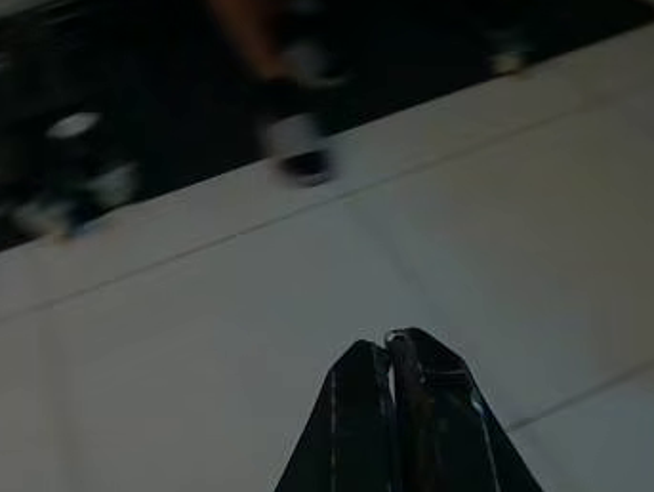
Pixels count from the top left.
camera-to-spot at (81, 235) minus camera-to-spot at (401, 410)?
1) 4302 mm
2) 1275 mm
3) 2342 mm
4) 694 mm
2
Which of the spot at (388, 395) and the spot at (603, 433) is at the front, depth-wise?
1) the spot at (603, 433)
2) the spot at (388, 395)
2
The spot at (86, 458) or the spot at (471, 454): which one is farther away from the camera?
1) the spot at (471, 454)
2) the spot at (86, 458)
2
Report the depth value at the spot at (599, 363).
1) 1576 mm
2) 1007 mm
2
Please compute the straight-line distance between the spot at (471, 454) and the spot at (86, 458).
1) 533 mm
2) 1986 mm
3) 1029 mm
3
